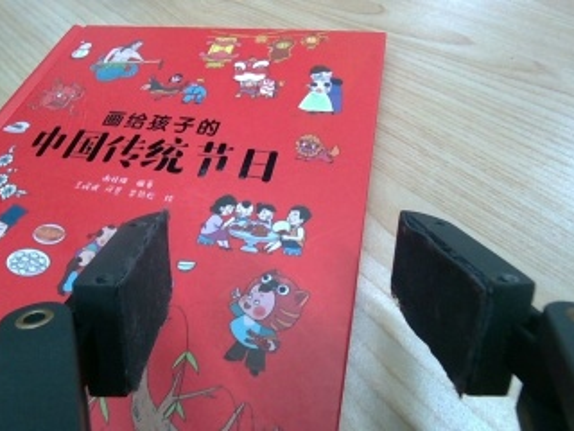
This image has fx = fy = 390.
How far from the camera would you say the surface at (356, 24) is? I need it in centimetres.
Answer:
It's about 21.4 centimetres away.
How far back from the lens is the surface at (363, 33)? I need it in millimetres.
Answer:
Roughly 191 millimetres.
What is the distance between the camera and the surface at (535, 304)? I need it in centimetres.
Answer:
12.3 centimetres, roughly.
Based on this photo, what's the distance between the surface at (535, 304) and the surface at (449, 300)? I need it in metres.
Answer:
Somewhere around 0.069 metres.
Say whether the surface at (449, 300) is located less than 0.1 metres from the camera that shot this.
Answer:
yes
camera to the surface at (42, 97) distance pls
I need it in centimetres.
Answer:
Approximately 18.0 centimetres.
